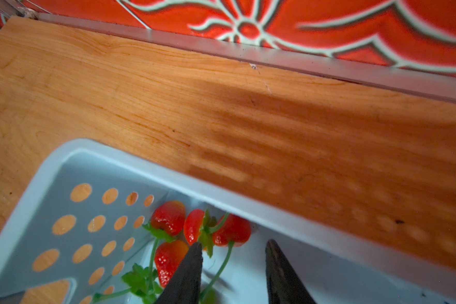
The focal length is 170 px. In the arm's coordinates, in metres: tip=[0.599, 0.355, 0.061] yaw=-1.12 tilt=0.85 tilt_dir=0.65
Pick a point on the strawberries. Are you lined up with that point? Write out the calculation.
Strawberries: at (169, 217)
Where the gripper would land if lowered vertically: (244, 245)
Offset right in the picture ~ -0.054 m
Offset up in the picture ~ 0.017 m
Picture right, in the arm's axes = (cos(yaw), sin(yaw)) = (cos(-1.12), sin(-1.12)) = (0.436, -0.900)
Picture up, in the arm's axes = (-sin(yaw), cos(yaw)) = (0.900, 0.436)
Move = offset right * picture right + offset up * picture up = -0.054 * (0.436, -0.900) + 0.017 * (0.900, 0.436) = (-0.008, 0.056) m
New position = tip + move = (0.599, 0.355) + (-0.008, 0.056) = (0.591, 0.411) m
Length of the move = sqrt((-0.008)**2 + 0.056**2) = 0.057 m
Lined up (within 0.02 m)? 0.057 >= 0.02, so no
